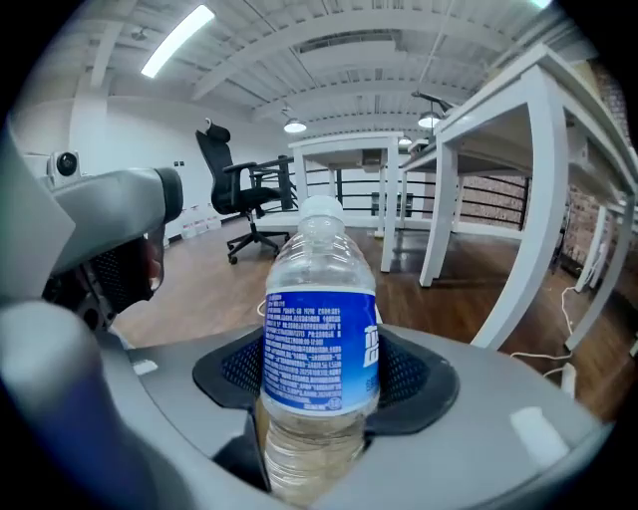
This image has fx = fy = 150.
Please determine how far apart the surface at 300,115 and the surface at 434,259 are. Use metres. Roughly 5.611 m.
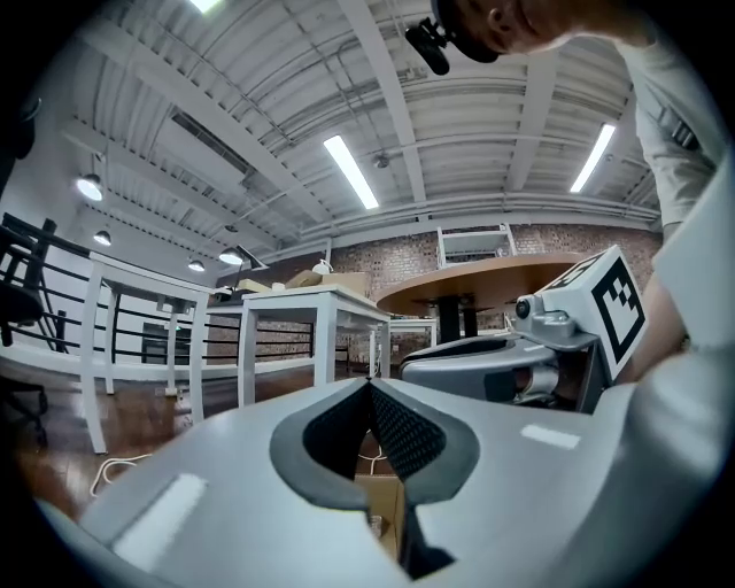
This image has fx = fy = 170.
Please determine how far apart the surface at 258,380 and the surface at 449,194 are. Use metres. Roughly 4.094 m.
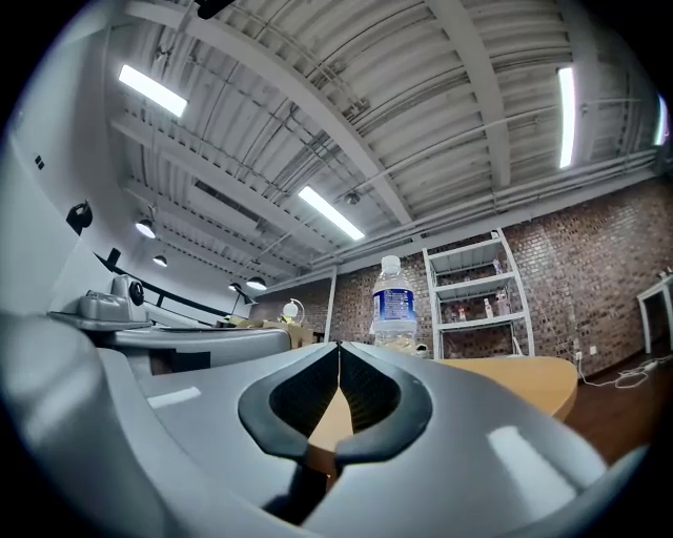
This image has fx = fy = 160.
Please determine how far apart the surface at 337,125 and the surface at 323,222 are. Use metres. Roughly 1.999 m.
